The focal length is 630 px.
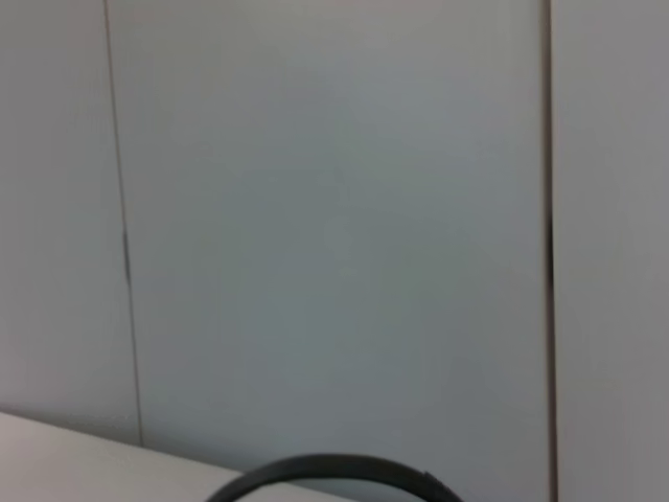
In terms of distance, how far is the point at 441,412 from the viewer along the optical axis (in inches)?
18.05

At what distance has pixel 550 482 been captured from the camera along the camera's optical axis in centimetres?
42.6

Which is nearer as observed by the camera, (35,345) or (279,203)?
(279,203)

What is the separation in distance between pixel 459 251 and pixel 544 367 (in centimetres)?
9.4

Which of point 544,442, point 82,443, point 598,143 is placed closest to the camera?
point 598,143

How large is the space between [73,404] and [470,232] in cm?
46.5

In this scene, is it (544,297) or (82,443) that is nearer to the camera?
(544,297)

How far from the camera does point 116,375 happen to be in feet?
2.05

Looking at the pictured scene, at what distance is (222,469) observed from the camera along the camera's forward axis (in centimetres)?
55.0

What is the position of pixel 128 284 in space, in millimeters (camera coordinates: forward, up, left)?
(599, -31, 201)

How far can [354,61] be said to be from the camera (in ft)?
1.48

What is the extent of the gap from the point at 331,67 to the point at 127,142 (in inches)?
8.69

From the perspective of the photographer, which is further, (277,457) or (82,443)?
(82,443)

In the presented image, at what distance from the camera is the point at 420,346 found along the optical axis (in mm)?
459

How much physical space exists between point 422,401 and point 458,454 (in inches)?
1.74

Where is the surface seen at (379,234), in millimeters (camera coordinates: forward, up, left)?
(462, 13, -28)

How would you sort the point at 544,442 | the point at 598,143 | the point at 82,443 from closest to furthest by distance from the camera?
the point at 598,143, the point at 544,442, the point at 82,443

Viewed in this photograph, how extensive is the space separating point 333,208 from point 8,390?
473mm

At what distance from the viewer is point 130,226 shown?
587 millimetres

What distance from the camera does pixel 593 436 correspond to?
0.41 m

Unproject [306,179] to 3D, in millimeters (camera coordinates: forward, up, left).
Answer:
(486, 56, 27)

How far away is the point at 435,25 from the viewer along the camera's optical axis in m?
0.42

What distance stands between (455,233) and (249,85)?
203 mm
